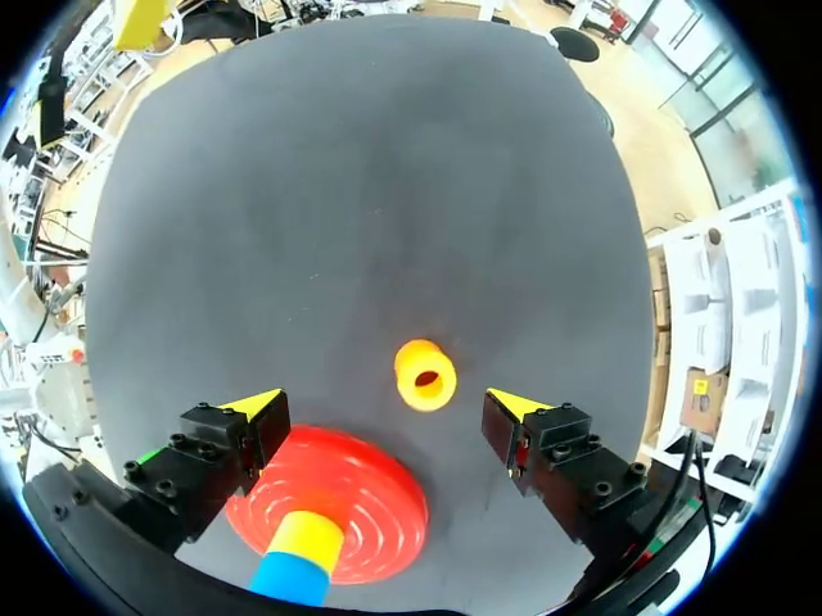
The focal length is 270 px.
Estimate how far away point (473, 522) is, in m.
0.155
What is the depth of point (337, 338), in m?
0.172
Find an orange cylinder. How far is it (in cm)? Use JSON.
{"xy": [424, 368], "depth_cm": 11.9}
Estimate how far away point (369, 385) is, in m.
0.169
